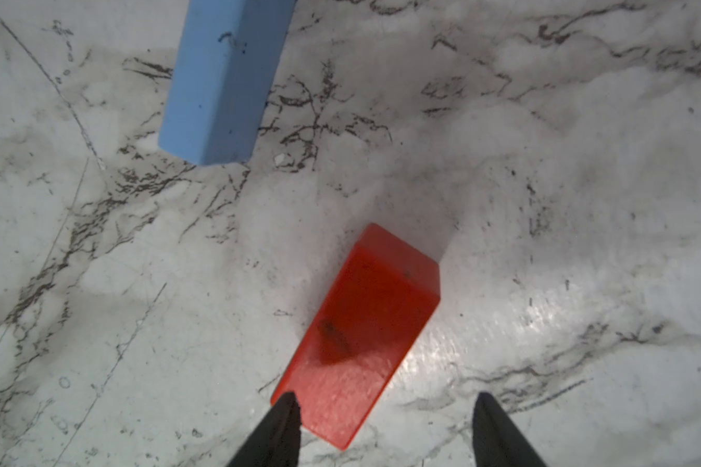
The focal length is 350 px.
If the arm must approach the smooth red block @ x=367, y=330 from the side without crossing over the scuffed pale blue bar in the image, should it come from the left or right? right
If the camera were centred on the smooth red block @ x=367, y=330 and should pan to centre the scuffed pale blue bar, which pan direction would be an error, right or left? right
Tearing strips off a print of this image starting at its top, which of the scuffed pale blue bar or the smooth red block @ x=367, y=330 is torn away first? the scuffed pale blue bar
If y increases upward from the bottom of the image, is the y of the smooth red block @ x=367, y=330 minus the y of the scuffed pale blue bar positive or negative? negative
